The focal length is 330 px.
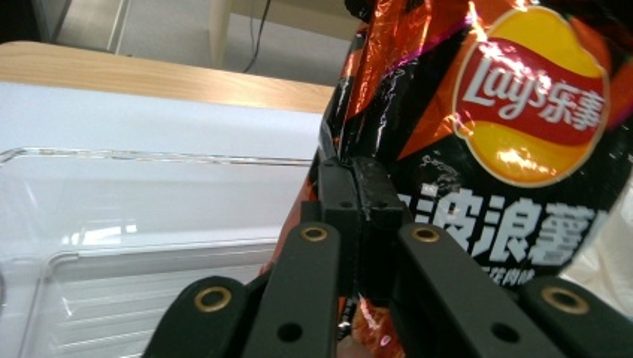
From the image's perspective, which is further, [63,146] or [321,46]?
[321,46]

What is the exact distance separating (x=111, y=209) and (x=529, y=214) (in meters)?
0.240

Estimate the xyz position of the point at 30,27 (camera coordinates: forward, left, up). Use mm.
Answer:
(1080, 957, 509)

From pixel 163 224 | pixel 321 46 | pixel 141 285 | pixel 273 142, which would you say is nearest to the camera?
pixel 141 285

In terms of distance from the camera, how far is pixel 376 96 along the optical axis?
4.50 inches

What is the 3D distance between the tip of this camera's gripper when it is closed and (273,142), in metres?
0.211

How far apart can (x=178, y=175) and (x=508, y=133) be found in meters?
0.219

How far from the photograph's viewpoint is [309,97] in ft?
1.360

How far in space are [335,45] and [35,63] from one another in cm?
232.8

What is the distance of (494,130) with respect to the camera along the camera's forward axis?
0.439 ft

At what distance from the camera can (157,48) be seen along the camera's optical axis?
5.244 ft

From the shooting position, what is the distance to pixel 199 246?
215mm

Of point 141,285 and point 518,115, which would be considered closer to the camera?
point 518,115

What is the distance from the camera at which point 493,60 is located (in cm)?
12.7

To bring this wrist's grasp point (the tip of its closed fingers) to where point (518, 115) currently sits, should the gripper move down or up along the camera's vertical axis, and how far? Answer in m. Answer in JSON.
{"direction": "up", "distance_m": 0.028}

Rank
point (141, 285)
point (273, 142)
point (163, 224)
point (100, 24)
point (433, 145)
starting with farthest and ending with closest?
point (100, 24) → point (273, 142) → point (163, 224) → point (141, 285) → point (433, 145)

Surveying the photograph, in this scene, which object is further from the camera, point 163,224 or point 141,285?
point 163,224

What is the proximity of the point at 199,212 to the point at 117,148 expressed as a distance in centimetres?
8.5

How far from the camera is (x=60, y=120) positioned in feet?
0.814

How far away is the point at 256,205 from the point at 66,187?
0.127 meters

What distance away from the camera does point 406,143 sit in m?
0.117

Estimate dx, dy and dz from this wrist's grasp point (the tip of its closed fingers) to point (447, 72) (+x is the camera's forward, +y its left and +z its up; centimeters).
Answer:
(1.5, -4.2, 4.4)

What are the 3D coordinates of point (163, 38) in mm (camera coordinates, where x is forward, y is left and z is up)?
(1684, 799, 739)

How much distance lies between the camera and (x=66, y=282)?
177mm

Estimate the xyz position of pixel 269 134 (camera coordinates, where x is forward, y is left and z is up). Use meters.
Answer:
(0.318, 0.046, 0.043)

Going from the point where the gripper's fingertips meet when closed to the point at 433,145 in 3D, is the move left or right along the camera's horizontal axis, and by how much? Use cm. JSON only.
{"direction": "right", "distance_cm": 3.7}

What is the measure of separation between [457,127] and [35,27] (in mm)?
1477
